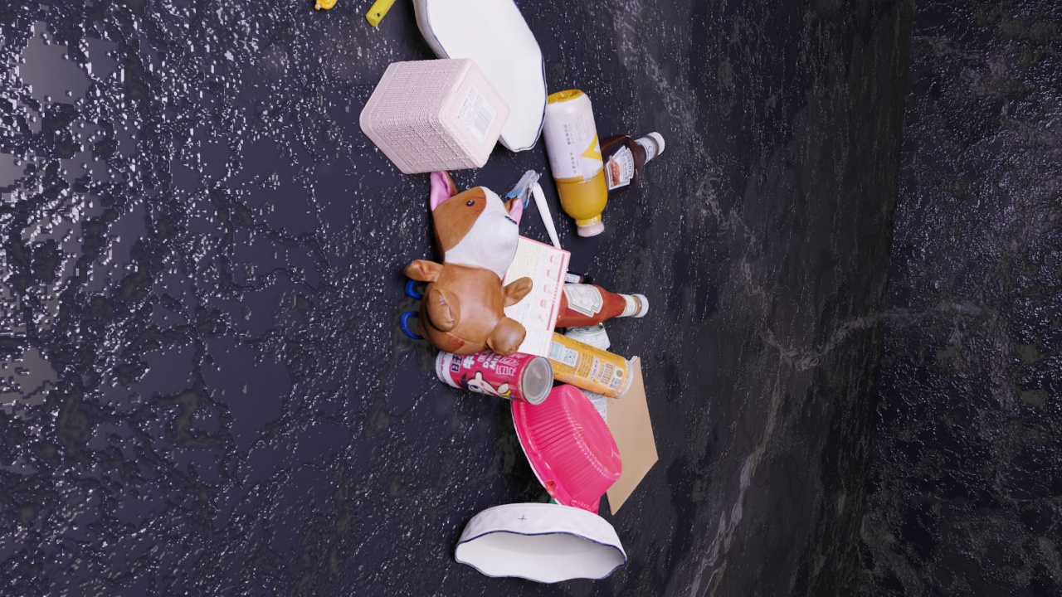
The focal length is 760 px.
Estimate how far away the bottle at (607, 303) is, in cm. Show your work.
Endpoints: (559, 305), (649, 305)
Real span ≈ 12.4 cm
Span in the image = 649 - 559 = 90 px
Depth = focal length * real span / span in the image = 760 * 12.4 / 90 = 104.7 cm
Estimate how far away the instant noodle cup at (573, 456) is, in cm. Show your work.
Endpoints: (544, 400), (597, 512)
Real span ≈ 15.7 cm
Span in the image = sqrt((597 - 544)^2 + (512 - 400)^2) = 124 px
Depth = focal length * real span / span in the image = 760 * 15.7 / 124 = 96.2 cm
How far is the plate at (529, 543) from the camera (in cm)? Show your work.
Endpoints: (454, 551), (625, 551)
Real span ≈ 20.6 cm
Span in the image = 625 - 454 = 171 px
Depth = focal length * real span / span in the image = 760 * 20.6 / 171 = 91.6 cm
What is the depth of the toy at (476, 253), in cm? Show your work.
Endpoints: (448, 176), (448, 353)
Real span ≈ 19.0 cm
Span in the image = 353 - 176 = 177 px
Depth = focal length * real span / span in the image = 760 * 19.0 / 177 = 81.6 cm
